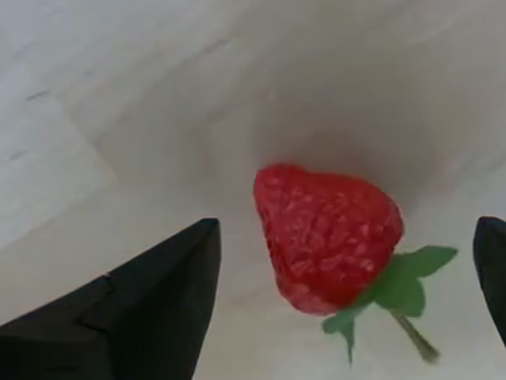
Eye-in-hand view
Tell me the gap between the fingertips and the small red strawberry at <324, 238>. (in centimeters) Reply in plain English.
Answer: Measured at the fingertips, my distance to the small red strawberry at <324, 238> is 1.4 centimetres.
